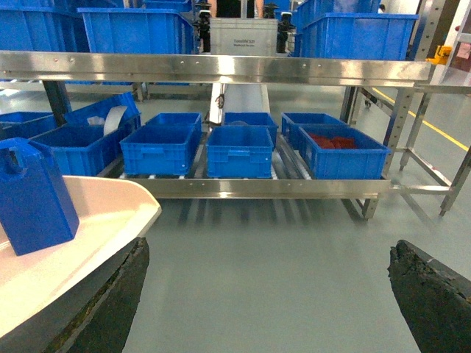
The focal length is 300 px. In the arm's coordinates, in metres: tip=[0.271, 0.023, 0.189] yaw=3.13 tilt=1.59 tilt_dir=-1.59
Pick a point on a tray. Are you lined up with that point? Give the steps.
Tray: at (96, 213)
Spot straight below the gripper: below the image
Error right in the image ≈ -0.158 m
Error up in the image ≈ 0.174 m
Image right, in the arm's axes = (cos(yaw), sin(yaw)) = (cos(3.13), sin(3.13)) = (-1.000, 0.012)
Image up, in the arm's axes = (-sin(yaw), cos(yaw)) = (-0.012, -1.000)
Move = error right × image right + error up × image up = -0.158 × (-1.000, 0.012) + 0.174 × (-0.012, -1.000) = (0.156, -0.176) m
Goal = tip + move = (0.271, 0.023) + (0.156, -0.176) = (0.427, -0.153) m
Length of the move = √(0.156² + (-0.176)²) = 0.235 m
Lined up (within 0.02 m)? 0.235 ≥ 0.02, so no
